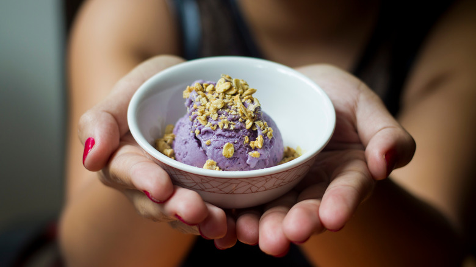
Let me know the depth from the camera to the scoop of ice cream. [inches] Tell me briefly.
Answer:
Roughly 10.9in.
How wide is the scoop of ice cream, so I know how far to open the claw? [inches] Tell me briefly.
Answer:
2.2in or so.
